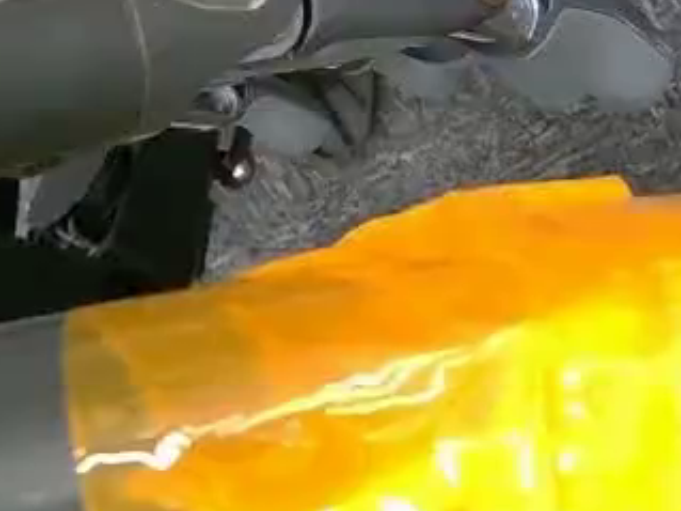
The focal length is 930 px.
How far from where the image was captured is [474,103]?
0.616m

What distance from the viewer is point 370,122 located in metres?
0.643

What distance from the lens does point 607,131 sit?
594mm

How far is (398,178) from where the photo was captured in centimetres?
65.2

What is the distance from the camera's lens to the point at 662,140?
586 millimetres
